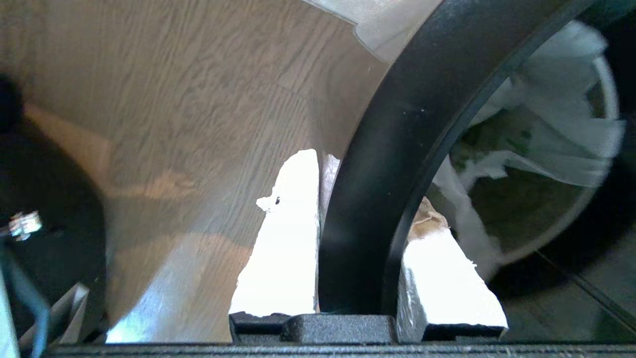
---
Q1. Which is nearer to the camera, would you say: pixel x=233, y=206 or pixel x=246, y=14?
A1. Pixel x=246, y=14

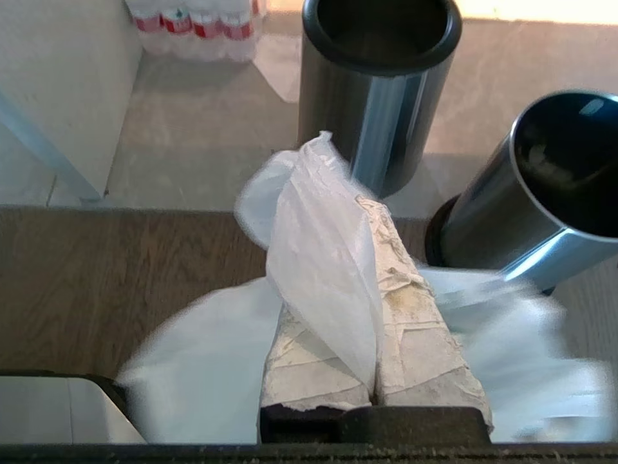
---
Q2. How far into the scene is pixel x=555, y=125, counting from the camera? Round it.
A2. 54 cm

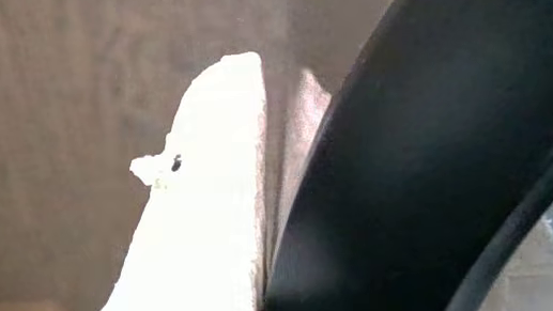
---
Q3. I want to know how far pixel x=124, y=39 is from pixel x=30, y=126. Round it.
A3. 11 cm

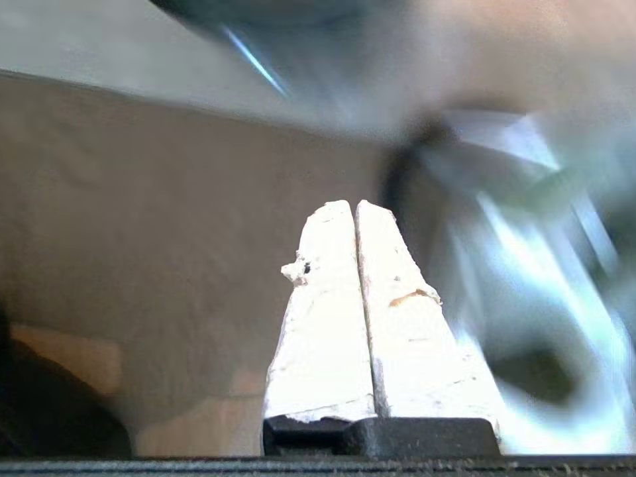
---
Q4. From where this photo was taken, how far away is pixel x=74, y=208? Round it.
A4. 61 cm

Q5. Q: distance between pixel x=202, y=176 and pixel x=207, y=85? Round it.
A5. 12 cm

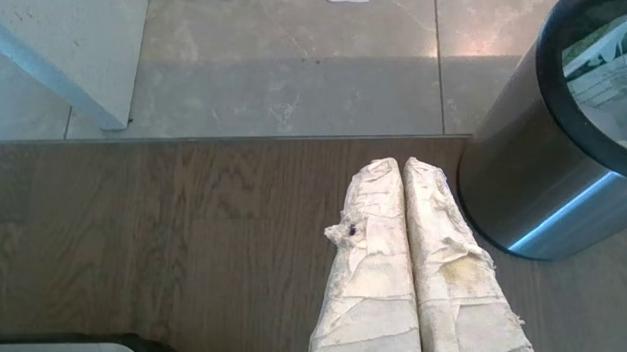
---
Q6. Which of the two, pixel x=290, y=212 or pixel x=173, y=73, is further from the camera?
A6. Pixel x=173, y=73

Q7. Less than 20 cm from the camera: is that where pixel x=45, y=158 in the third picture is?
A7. No

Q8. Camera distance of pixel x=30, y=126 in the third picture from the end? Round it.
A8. 51 cm

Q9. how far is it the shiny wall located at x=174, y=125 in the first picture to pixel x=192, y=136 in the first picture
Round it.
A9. 4 cm

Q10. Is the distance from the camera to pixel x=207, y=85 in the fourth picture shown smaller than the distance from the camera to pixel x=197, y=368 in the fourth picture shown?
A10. Yes

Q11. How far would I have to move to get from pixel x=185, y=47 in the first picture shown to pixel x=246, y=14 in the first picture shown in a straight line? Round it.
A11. 12 cm

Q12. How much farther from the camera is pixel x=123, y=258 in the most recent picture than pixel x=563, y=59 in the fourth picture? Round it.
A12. 20 cm

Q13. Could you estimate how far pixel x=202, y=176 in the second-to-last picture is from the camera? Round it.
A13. 58 cm

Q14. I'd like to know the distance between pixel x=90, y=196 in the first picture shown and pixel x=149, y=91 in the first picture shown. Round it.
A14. 24 cm

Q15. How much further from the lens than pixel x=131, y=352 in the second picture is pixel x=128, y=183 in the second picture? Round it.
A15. 13 cm

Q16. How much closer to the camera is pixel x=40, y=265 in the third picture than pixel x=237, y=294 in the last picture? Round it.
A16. 10 cm

